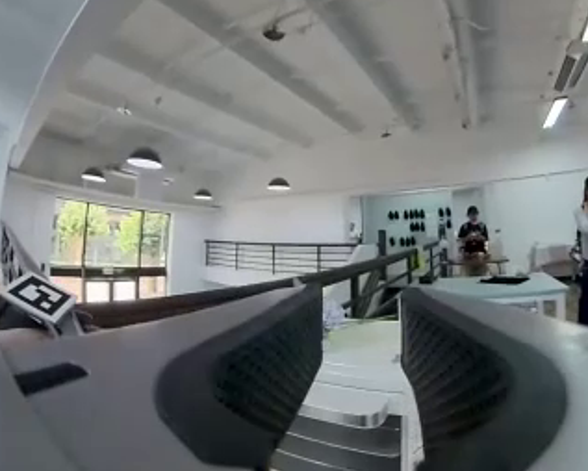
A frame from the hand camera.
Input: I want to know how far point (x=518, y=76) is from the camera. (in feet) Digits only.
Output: 9
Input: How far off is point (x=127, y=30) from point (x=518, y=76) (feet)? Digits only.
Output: 19
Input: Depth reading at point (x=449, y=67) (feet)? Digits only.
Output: 10
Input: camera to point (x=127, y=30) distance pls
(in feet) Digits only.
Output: 10
